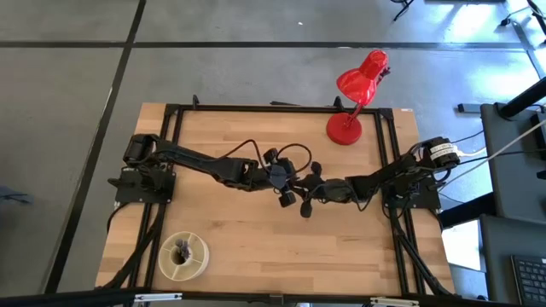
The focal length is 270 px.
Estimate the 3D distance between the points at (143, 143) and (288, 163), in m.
0.388
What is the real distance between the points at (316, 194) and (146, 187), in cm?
57.0
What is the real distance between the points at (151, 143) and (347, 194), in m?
0.579
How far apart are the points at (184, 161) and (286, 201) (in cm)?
31.1
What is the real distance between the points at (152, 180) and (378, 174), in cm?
70.4
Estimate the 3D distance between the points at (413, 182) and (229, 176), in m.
0.569
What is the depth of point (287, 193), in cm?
79.9
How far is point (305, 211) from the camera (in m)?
0.860
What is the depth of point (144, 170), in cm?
79.7
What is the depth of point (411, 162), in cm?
69.8
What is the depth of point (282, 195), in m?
0.809
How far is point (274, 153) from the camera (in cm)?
83.7
